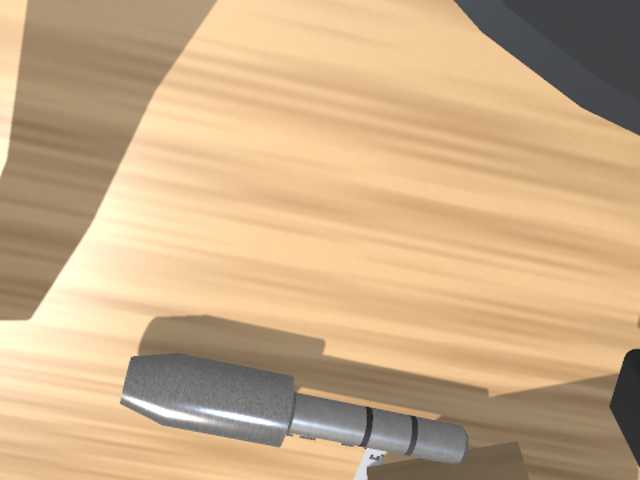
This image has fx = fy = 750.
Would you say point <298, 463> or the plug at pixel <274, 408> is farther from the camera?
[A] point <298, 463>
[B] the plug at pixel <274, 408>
[A] point <298, 463>

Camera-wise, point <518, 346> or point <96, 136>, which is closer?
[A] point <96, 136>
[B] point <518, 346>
[A] point <96, 136>

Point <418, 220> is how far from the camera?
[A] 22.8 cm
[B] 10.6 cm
[B] 10.6 cm

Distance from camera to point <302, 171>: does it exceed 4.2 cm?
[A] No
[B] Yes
[B] Yes

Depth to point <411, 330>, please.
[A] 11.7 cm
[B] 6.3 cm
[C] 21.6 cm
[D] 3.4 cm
[A] 11.7 cm

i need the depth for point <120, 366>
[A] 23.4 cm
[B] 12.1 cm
[B] 12.1 cm

